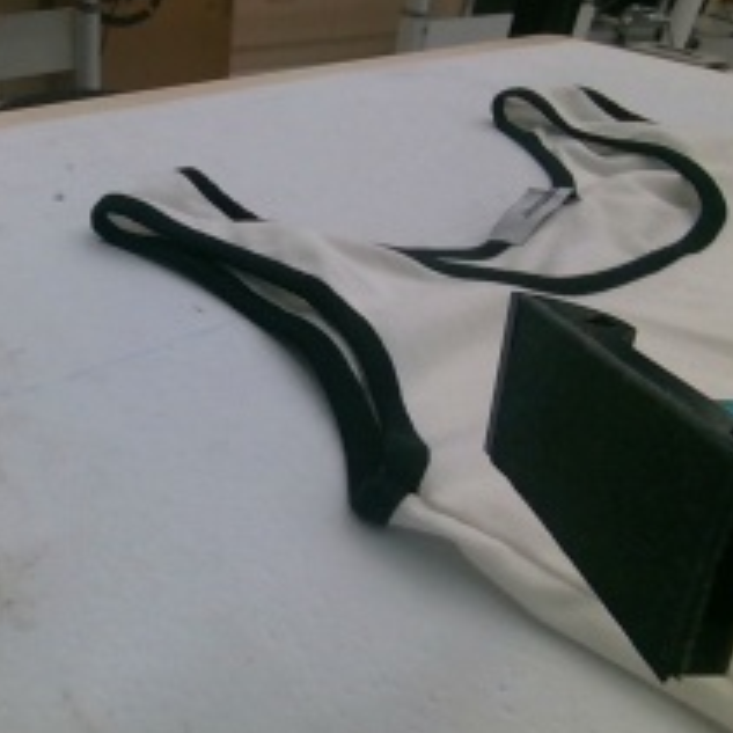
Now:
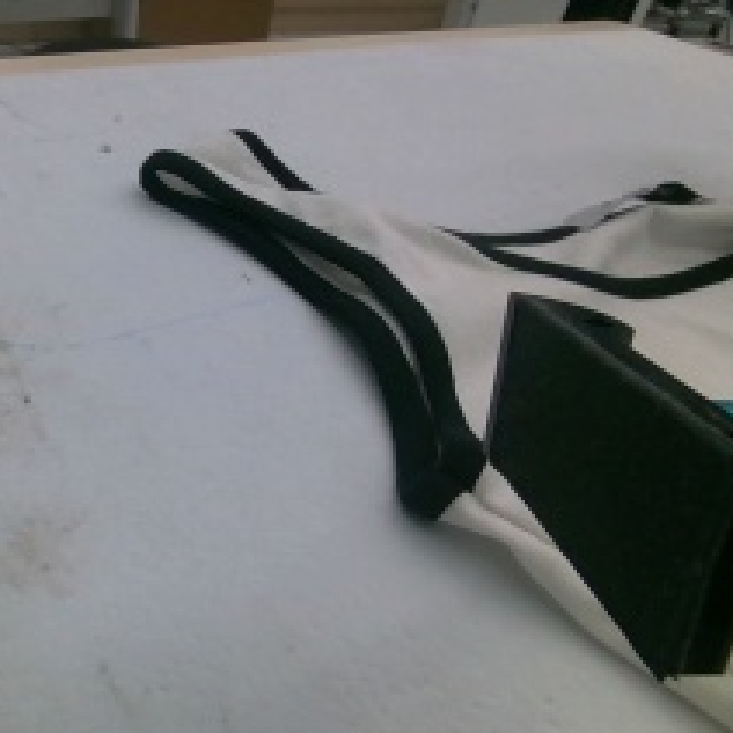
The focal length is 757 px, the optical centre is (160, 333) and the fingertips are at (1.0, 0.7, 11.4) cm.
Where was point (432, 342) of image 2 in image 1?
[378, 355]
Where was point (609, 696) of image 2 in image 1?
[562, 679]
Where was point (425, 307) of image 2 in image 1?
[369, 322]
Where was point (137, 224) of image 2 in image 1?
[90, 266]
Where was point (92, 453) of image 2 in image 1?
[51, 489]
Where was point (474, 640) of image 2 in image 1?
[426, 636]
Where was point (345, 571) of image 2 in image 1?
[300, 581]
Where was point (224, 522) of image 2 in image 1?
[181, 544]
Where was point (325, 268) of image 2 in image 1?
[273, 292]
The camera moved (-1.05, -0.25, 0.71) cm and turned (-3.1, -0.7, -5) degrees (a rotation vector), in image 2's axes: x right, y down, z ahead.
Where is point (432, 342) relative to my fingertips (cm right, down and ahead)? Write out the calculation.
Match in image 1: (378, 355)
Lens distortion: small
Without the rotation = (378, 355) rotated by (3.1, 0.7, 5) degrees = (387, 333)
Disparity in x = 387 - 432 = -45 px
Pixels from centre = 387 - 160 = 227 px
Depth = (focal length × move right - pixels from centre × move ahead) / disparity = (757 × (-1.05) - 227 × 0.71) / (-45) = (-794.85 - 161.17) / (-45) = -956.02 / (-45) = 21.2 cm
Right of the camera = (x - centre x) × depth / focal length = (432 - 160) × 21.2 / 757 = 7.6 cm
Down from the camera = (y - centre y) × depth / focal length = (342 - 333) × 21.2 / 757 = 0.3 cm
Offset = (right, down, depth) - fingertips = (7.6, 0.3, 21.2) - (1.0, 0.7, 11.4) = (6.6, -0.4, 9.8) cm
If I closed now, would that point be between the fingertips? no
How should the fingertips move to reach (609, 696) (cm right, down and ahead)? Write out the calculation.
Match in image 1: (562, 679)
Lens distortion: small
Without the rotation = (562, 679) rotated by (3.1, 0.7, 5) degrees = (535, 666)
Disparity in x = 535 - 609 = -74 px
Pixels from centre = 535 - 160 = 375 px
Depth = (focal length × move right - pixels from centre × move ahead) / disparity = (757 × (-1.05) - 375 × 0.71) / (-74) = (-794.85 - 266.25) / (-74) = -1061.1 / (-74) = 14.3 cm
Right of the camera = (x - centre x) × depth / focal length = (609 - 160) × 14.3 / 757 = 8.5 cm
Down from the camera = (y - centre y) × depth / focal length = (696 - 333) × 14.3 / 757 = 6.9 cm
Offset = (right, down, depth) - fingertips = (8.5, 6.9, 14.3) - (1.0, 0.7, 11.4) = (7.5, 6.2, 2.9) cm
If I closed now, would that point be between the fingertips? no
